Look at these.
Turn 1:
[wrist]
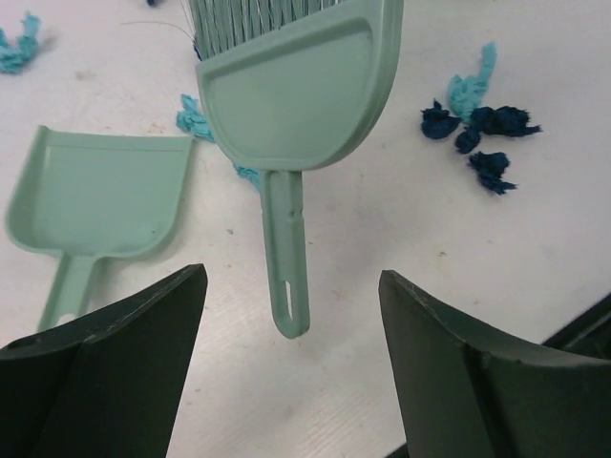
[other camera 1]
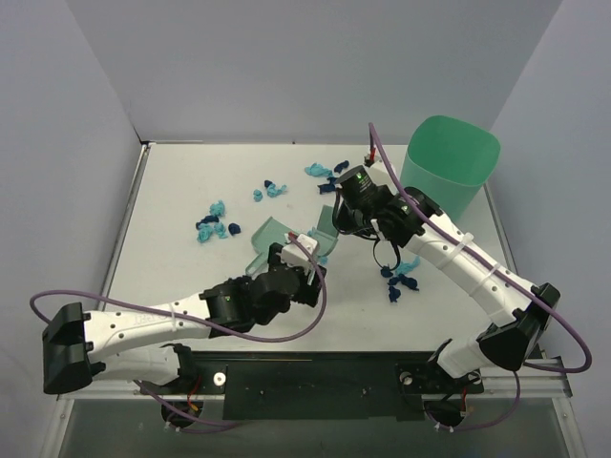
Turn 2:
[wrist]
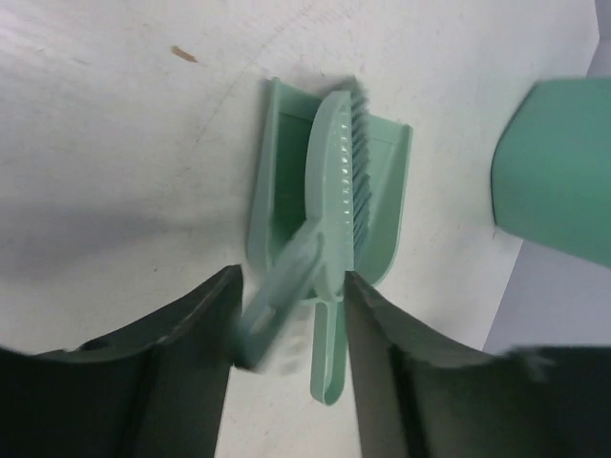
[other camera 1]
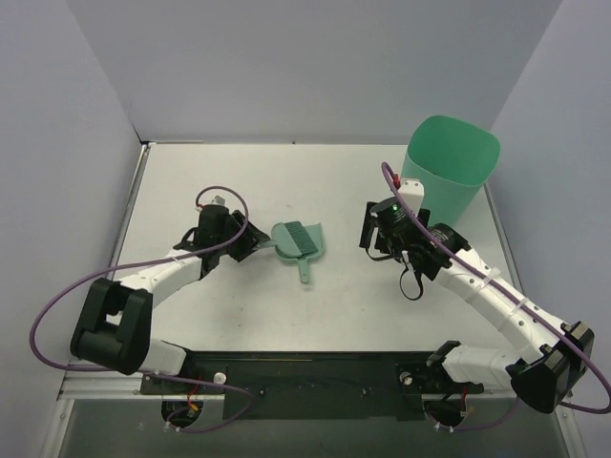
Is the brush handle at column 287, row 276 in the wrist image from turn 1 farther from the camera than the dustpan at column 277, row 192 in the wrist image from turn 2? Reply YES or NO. NO
